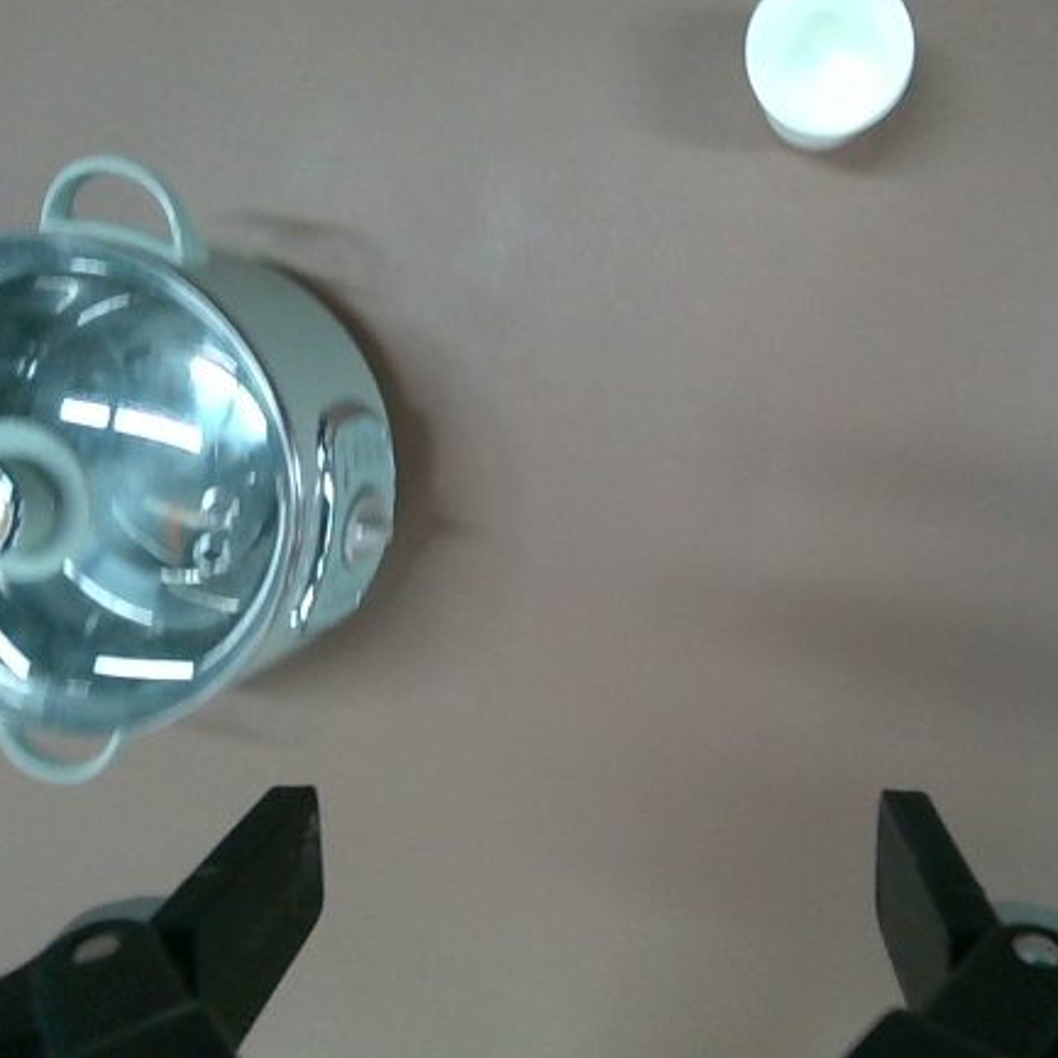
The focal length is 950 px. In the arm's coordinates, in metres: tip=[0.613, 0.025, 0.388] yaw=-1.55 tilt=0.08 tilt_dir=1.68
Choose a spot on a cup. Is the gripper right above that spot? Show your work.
Cup: pixel (831, 37)
Going straight down, the gripper lands at: (696, 522)
Gap right in the image: about 0.074 m
Gap up in the image: about 0.250 m
Image right, in the arm's axes = (cos(yaw), sin(yaw)) = (cos(-1.55), sin(-1.55)) = (0.021, -1.000)
Image up, in the arm's axes = (-sin(yaw), cos(yaw)) = (1.000, 0.021)
Move = gap right * image right + gap up * image up = 0.074 * (0.021, -1.000) + 0.250 * (1.000, 0.021) = (0.252, -0.069) m
New position = tip + move = (0.613, 0.025) + (0.252, -0.069) = (0.865, -0.044) m
Distance to move = sqrt(0.252^2 + (-0.069)^2) = 0.261 m
Lined up (within 0.02 m)? 0.261 >= 0.02, so no
